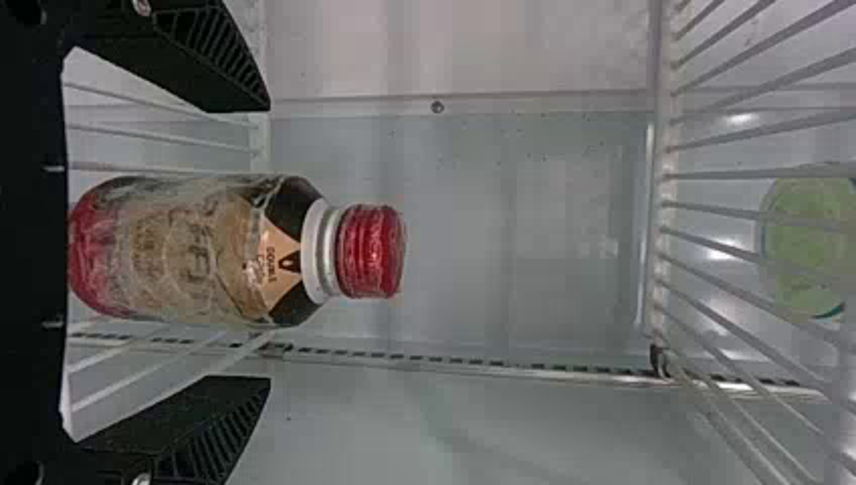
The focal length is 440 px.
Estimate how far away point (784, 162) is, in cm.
29.2
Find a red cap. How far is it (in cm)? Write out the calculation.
Location: (372, 237)
Edge pixels: (367, 295), (374, 206)
Size in pixels = √((374 - 367)² + (295 - 206)²) = 89 px
True size ≈ 3.4 cm
Distance from the camera = focal length × true size / size in pixels = 440 × 3.4 / 89 = 16.8 cm
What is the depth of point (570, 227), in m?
0.32
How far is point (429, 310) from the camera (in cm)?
34.9
